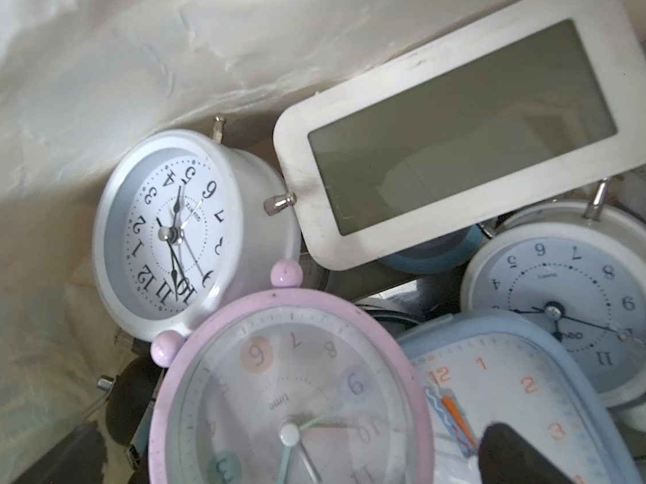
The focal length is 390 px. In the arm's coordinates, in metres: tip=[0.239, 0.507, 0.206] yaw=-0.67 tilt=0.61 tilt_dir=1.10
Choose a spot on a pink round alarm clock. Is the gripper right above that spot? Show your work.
Pink round alarm clock: pixel (293, 438)
Going straight down, the gripper lands at: (308, 406)
Error right in the image: about -0.005 m
Error up in the image: about -0.010 m
Image right, in the arm's axes = (cos(yaw), sin(yaw)) = (cos(-0.67), sin(-0.67)) = (0.784, -0.621)
Image up, in the arm's axes = (-sin(yaw), cos(yaw)) = (0.621, 0.784)
Move = error right * image right + error up * image up = -0.005 * (0.784, -0.621) + (-0.010) * (0.621, 0.784) = (-0.010, -0.005) m
New position = tip + move = (0.239, 0.507) + (-0.010, -0.005) = (0.229, 0.502) m
Distance to move = sqrt((-0.010)^2 + (-0.005)^2) = 0.011 m
Lined up (within 0.02 m)? 0.011 < 0.02, so yes
